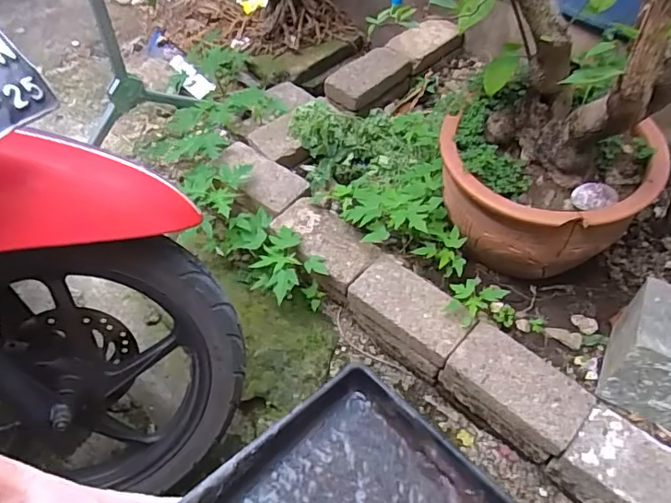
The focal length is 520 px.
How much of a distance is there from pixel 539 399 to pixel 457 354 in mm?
138

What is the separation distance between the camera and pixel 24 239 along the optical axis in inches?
22.92

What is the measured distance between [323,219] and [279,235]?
0.092 metres

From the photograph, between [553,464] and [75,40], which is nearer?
[553,464]

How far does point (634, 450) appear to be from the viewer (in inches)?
29.20

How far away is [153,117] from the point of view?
1.479 metres

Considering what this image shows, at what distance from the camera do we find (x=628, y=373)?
2.567ft

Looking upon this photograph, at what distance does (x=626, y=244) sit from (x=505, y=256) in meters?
0.329

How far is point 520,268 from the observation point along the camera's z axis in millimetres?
932

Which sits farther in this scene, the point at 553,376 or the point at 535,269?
the point at 535,269

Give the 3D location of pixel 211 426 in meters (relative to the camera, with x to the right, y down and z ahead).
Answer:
(-0.188, 0.266, 0.784)

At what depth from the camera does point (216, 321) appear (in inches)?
29.28

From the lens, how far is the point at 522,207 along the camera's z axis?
0.813m

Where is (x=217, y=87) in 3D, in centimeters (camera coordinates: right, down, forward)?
(-37.1, -51.7, 162.9)

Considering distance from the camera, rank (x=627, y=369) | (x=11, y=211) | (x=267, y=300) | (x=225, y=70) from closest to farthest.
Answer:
(x=11, y=211)
(x=627, y=369)
(x=267, y=300)
(x=225, y=70)

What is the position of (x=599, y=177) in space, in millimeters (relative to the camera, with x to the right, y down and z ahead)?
(451, -127, 881)

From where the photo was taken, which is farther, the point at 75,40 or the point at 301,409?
the point at 75,40

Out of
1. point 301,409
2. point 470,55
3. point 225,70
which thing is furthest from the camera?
point 225,70

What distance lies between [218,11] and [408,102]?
80.6 cm

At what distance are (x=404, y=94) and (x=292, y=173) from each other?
0.422m

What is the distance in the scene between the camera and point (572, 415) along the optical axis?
0.776m

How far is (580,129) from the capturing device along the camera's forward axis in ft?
2.569

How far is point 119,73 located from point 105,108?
43.2 centimetres
